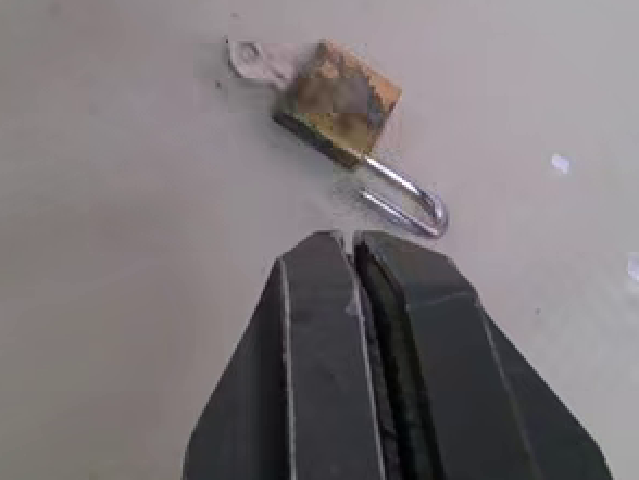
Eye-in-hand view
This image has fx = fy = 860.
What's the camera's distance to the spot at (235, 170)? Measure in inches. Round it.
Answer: 7 inches
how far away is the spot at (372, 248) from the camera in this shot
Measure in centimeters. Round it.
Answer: 8 centimeters
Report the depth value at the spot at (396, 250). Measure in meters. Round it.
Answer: 0.08 meters
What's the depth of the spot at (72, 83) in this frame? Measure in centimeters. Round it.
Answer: 16 centimeters
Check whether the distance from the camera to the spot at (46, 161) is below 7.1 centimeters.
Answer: no
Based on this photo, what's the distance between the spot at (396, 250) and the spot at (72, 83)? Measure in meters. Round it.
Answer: 0.10 meters
